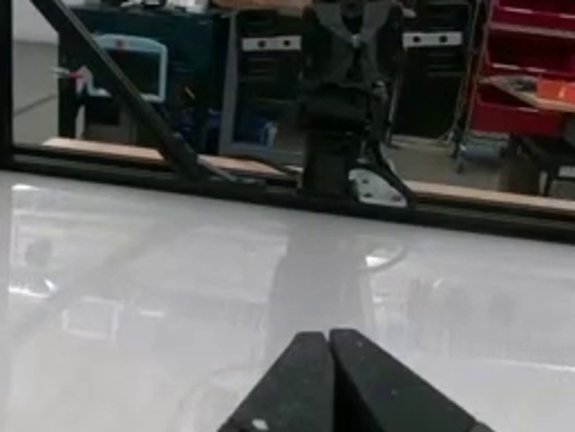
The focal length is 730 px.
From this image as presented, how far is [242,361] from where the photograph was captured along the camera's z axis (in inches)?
17.81

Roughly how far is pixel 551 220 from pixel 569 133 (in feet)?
7.399

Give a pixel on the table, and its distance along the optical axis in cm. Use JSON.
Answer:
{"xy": [350, 287], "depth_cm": 57.9}

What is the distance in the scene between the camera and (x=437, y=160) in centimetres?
364.0

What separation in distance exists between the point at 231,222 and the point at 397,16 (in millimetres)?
247

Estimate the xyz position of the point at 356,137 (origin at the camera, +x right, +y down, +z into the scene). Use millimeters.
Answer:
(68, -77, 729)

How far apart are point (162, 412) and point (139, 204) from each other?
0.345m

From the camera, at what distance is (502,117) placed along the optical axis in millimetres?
3317

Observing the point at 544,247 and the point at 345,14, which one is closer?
the point at 345,14

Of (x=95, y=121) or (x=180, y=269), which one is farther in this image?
(x=95, y=121)

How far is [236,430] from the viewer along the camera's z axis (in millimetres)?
71

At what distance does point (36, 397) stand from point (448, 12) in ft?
1.354

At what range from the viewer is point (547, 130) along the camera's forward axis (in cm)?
297.2

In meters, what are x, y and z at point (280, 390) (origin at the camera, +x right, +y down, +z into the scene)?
(-0.001, 0.020, 0.082)

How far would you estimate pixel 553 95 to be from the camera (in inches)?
113.60

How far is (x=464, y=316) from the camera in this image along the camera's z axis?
1.823 feet

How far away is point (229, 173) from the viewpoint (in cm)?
78.5
